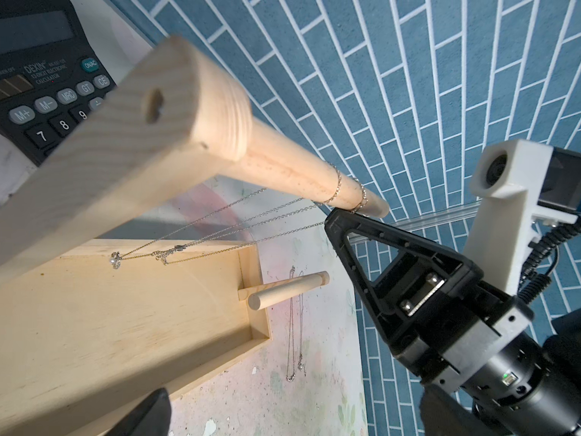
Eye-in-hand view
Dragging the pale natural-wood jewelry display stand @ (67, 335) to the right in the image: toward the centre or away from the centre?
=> toward the centre
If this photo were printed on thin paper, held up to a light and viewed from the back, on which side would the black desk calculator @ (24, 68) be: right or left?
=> right
